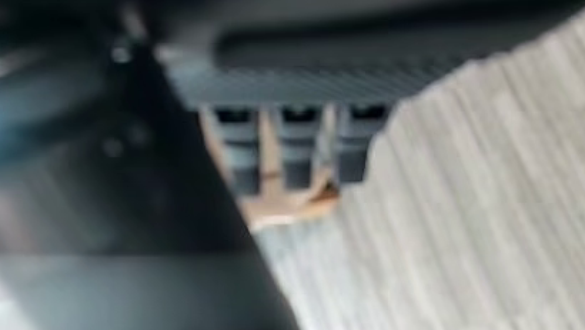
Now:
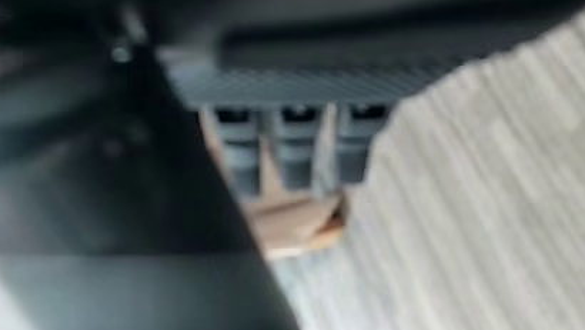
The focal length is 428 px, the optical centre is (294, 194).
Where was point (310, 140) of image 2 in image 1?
on the gripper
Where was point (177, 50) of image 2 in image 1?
on the gripper
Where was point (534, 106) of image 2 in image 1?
[542, 79]
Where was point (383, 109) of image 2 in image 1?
on the gripper
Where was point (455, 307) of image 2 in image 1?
[444, 281]
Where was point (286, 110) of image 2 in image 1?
on the gripper
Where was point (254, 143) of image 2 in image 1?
on the gripper
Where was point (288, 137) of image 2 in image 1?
on the gripper
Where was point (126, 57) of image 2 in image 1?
on the gripper
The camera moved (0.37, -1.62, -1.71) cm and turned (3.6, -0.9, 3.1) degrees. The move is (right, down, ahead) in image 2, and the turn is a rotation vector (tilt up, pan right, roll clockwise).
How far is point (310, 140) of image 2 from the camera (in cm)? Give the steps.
In image 1: it moves with the camera, so can't triangulate
Depth: about 15.6 cm
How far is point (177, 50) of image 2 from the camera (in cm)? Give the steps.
In image 1: it moves with the camera, so can't triangulate
Depth: about 6.9 cm
